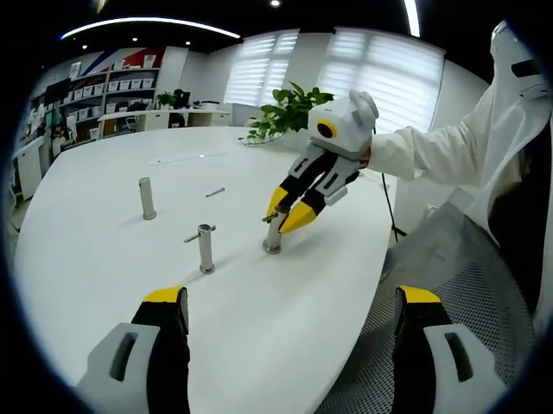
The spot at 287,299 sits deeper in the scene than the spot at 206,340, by 6.8 cm.
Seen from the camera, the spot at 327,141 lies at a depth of 22.2 cm.
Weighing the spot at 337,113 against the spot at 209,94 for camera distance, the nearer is the spot at 337,113.
